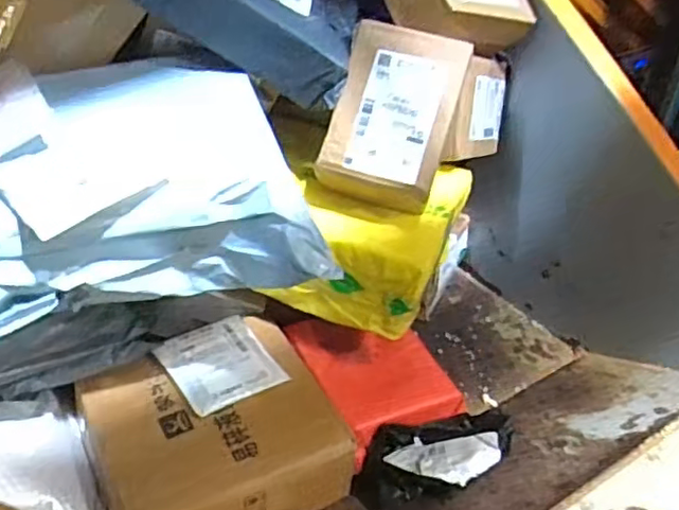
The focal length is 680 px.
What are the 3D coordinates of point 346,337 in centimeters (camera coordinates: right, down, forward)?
(0.8, 10.0, 81.9)

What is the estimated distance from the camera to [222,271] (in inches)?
24.49

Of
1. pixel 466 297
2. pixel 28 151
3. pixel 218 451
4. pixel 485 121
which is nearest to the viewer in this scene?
pixel 28 151

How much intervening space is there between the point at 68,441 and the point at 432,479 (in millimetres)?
379

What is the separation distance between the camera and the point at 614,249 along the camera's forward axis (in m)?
0.886

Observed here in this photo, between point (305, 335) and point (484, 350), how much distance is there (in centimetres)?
30.2

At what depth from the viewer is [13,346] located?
62.8cm

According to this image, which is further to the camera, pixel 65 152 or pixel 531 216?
pixel 531 216

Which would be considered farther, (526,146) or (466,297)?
(466,297)

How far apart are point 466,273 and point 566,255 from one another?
0.183m

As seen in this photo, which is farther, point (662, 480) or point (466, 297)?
point (466, 297)

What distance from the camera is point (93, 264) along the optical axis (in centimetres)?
55.5

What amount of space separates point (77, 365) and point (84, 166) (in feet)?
0.815

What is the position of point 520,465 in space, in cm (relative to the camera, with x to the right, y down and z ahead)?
(18.9, 22.1, 72.6)

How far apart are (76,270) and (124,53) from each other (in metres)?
0.295

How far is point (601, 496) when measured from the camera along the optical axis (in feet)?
2.187

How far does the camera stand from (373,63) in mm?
703

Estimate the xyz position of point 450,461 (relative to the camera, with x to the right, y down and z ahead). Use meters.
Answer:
(0.112, 0.210, 0.698)

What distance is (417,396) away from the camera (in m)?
0.786

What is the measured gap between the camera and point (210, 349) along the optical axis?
75.3 centimetres

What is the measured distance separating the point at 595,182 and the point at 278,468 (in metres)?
0.523

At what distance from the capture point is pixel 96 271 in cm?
55.7

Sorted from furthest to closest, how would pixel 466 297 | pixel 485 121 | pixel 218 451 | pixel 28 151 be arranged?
1. pixel 466 297
2. pixel 485 121
3. pixel 218 451
4. pixel 28 151
